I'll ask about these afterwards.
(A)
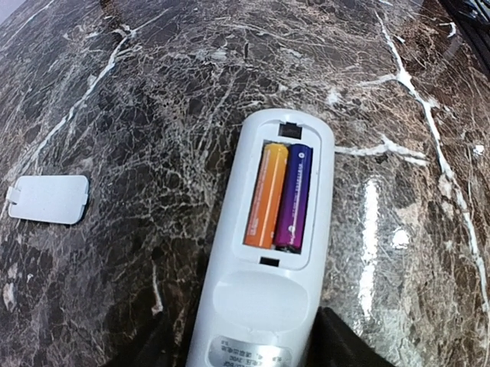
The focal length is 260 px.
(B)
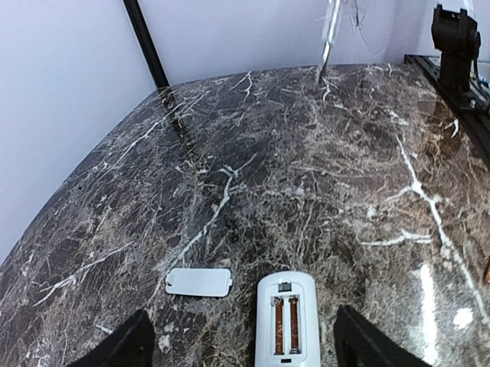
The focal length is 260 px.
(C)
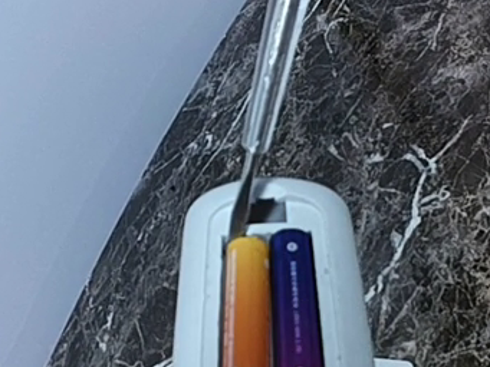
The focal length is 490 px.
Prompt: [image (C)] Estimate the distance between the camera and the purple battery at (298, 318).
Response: around 9.8 cm

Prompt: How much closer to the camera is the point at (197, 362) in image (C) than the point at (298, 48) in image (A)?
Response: 6.8 cm

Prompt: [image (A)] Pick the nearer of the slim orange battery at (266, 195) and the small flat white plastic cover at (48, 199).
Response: the slim orange battery

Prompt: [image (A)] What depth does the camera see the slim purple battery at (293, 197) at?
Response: around 9.8 cm

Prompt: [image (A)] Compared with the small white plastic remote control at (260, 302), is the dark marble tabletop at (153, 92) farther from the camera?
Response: yes

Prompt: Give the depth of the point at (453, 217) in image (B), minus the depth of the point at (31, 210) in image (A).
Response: 8.0 cm

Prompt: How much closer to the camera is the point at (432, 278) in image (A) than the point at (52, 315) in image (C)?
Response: 45.6 cm

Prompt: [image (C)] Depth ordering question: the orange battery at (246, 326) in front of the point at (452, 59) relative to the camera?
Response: yes

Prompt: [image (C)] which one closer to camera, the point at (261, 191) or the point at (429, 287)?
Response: the point at (261, 191)

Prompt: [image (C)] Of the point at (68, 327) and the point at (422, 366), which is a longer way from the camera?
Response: the point at (68, 327)

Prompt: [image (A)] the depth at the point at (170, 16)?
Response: around 19.2 cm

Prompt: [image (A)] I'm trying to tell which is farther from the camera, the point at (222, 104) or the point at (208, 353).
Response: the point at (222, 104)

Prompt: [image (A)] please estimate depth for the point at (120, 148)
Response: around 13.5 cm

